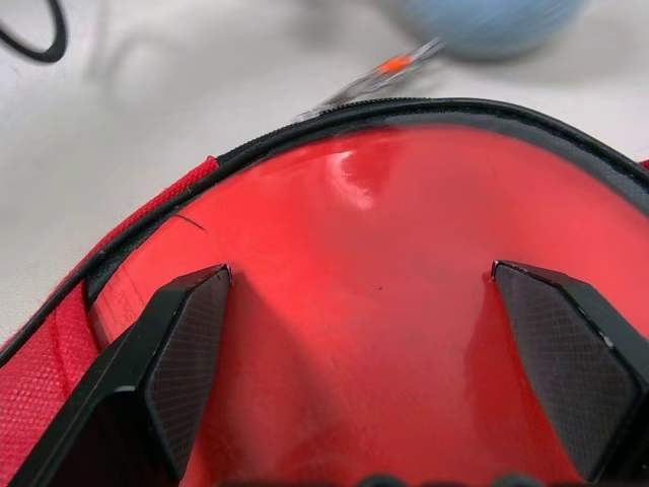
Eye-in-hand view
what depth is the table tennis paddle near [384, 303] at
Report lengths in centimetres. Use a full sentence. The camera is separated from the table tennis paddle near [384, 303] by 10.3 centimetres.
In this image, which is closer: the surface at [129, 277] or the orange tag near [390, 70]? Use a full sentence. Of the orange tag near [390, 70] and the surface at [129, 277], the one nearer the lens is the surface at [129, 277].
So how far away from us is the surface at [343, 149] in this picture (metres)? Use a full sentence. The surface at [343, 149] lies at roughly 0.118 metres from the camera.
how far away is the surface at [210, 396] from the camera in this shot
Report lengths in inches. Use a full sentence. From the viewpoint of this photo, the surface at [210, 396] is 3.6 inches away.
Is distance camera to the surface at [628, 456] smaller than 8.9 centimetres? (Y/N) Y
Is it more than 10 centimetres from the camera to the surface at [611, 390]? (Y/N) N
